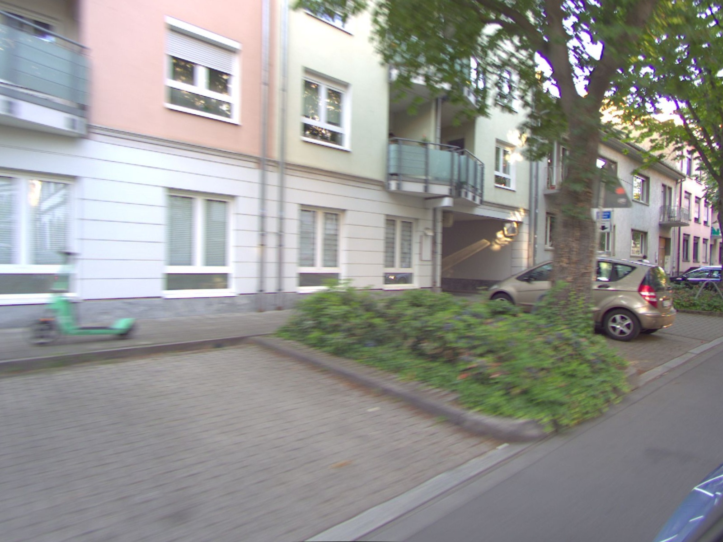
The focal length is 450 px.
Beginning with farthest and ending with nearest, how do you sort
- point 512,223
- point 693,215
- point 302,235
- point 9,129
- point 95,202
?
point 693,215 > point 512,223 > point 302,235 > point 95,202 > point 9,129

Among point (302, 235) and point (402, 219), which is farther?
point (402, 219)

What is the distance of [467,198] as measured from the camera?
45.4 ft

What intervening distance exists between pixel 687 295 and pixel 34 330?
1667cm

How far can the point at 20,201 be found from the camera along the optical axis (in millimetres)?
6854

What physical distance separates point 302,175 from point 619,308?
7.13 m

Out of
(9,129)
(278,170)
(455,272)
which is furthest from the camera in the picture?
(455,272)

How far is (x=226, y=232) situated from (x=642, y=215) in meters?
25.9

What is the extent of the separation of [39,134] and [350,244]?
21.9 feet

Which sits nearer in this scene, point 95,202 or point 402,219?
point 95,202

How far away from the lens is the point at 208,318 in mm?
8145

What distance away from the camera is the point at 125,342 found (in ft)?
19.1

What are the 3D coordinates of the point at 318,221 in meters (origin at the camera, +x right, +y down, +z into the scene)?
(-1.05, -1.14, 10.81)

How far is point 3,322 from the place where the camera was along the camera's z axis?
6594 mm

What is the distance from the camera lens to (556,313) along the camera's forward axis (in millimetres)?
5915

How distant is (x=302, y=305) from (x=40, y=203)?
15.0 feet

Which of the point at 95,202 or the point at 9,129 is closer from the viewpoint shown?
the point at 9,129

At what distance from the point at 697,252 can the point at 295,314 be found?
126 ft

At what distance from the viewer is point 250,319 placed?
26.5 feet

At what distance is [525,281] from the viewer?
10472 mm

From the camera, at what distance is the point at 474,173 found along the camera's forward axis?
13.6m

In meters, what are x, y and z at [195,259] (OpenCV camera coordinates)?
(-3.26, -0.22, 8.72)

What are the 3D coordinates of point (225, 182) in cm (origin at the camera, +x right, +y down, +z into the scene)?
(-275, -173, 899)
